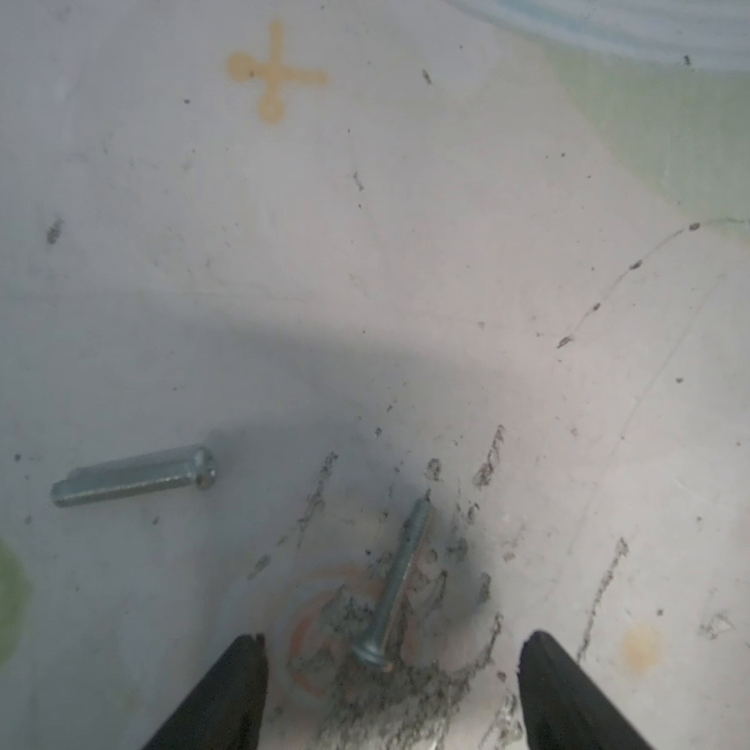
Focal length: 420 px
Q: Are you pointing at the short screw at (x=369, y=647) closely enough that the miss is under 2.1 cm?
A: Yes
